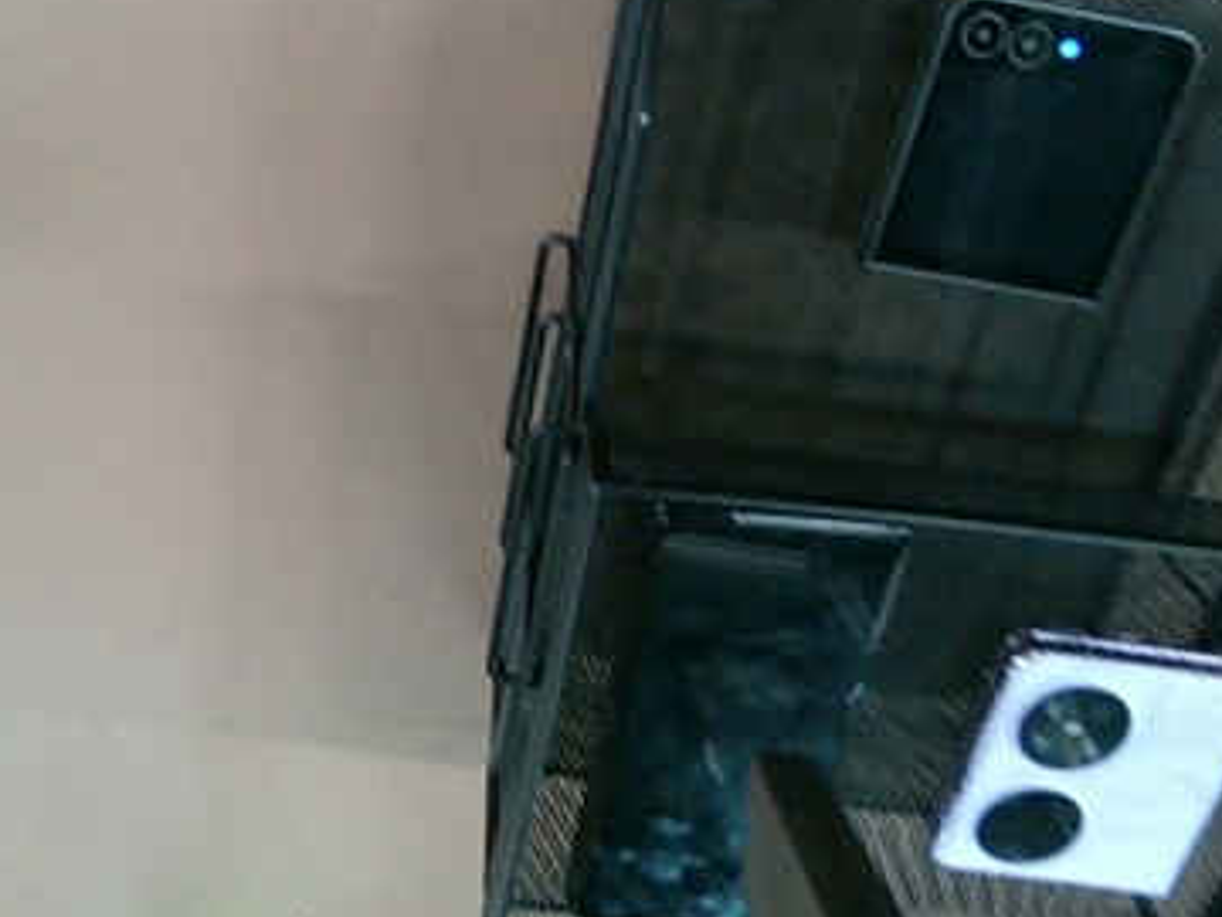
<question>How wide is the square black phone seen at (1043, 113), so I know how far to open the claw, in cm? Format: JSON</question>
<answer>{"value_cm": 7.4}</answer>
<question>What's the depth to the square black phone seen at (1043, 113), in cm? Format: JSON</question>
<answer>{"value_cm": 36.0}</answer>
